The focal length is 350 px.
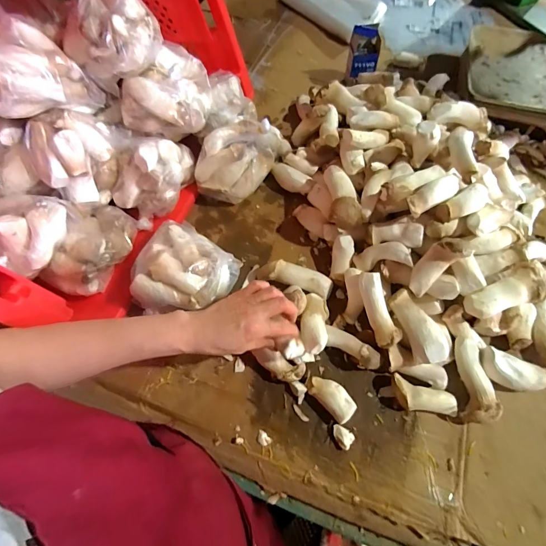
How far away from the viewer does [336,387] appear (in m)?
0.501

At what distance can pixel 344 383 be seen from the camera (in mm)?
533

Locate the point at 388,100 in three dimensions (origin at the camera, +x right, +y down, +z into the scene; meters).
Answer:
(0.223, -0.333, 0.621)

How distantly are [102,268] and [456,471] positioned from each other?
581 millimetres

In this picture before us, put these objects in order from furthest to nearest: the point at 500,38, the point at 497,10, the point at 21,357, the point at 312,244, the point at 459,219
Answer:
1. the point at 497,10
2. the point at 500,38
3. the point at 312,244
4. the point at 459,219
5. the point at 21,357

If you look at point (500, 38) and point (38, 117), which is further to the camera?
point (500, 38)

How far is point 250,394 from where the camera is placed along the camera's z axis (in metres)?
0.535

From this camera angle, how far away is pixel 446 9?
0.937 metres

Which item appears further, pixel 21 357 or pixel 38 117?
pixel 38 117

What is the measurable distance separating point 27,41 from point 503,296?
2.437 ft

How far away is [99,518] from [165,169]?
466 mm

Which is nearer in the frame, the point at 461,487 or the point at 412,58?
the point at 461,487

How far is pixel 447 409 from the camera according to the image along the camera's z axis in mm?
490

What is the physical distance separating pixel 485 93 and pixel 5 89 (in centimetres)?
83.3

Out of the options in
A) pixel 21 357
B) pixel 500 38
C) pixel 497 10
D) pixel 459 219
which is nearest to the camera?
pixel 21 357

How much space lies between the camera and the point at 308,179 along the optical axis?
0.649 meters

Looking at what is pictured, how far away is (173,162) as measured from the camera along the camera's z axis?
23.44 inches

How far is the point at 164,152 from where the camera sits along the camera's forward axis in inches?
23.17

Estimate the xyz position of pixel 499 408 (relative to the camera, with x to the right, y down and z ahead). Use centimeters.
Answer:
(30.8, 18.1, 46.5)

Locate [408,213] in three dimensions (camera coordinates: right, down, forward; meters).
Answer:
(0.229, -0.102, 0.559)

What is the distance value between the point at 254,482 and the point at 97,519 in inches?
11.36

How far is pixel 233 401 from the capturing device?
0.532 metres

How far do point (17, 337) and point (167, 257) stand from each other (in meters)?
0.203
